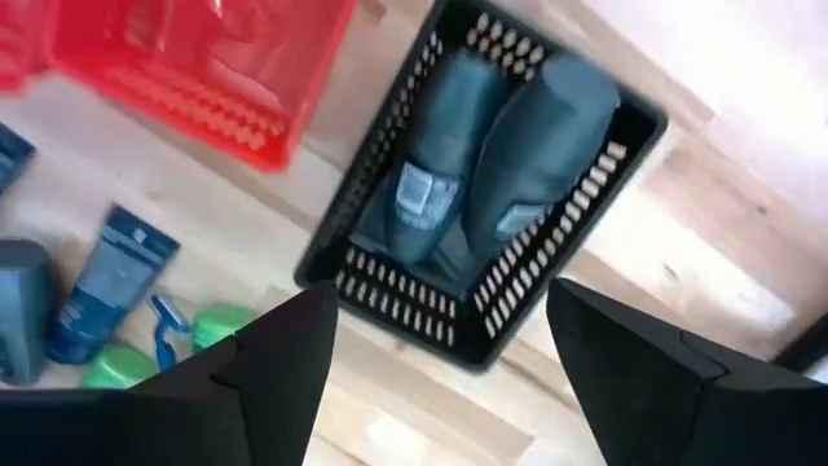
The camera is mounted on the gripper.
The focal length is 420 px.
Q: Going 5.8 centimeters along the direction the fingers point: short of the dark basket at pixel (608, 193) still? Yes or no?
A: yes
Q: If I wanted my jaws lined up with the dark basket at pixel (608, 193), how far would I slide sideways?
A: right by 7.8 centimeters
